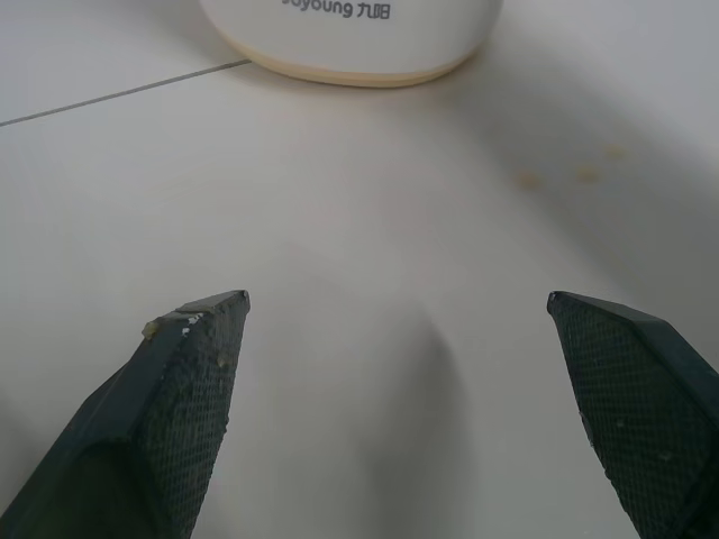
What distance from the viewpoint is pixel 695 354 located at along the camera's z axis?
6.5 cm

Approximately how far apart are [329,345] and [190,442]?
6.0 centimetres

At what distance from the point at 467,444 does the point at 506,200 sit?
9.5 cm

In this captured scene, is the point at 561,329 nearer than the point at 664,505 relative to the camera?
No

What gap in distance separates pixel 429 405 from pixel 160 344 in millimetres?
76

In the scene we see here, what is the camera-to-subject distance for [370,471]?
108mm

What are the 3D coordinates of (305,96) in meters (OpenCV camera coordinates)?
(-0.024, -0.077, 0.196)

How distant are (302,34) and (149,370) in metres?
0.154

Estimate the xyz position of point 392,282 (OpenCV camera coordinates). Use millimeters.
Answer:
(10, 4, 139)

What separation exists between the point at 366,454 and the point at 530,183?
0.124 metres

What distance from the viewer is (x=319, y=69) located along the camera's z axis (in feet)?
0.596

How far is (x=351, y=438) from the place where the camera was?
0.112 meters

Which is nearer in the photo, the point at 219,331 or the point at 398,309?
the point at 219,331

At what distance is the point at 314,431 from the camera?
4.35 inches

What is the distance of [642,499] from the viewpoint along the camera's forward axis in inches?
2.68

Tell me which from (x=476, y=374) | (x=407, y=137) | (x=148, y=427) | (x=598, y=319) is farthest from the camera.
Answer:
(x=407, y=137)

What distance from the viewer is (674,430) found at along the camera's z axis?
0.062 m

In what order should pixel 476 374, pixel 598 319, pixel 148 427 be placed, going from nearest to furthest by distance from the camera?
pixel 148 427
pixel 598 319
pixel 476 374

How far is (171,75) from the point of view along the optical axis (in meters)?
0.198

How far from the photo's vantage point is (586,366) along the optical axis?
0.086m

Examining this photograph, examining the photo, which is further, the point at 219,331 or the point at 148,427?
the point at 219,331

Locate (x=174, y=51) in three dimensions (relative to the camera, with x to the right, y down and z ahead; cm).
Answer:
(-8.7, -10.4, 20.7)

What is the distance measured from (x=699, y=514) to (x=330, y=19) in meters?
0.178
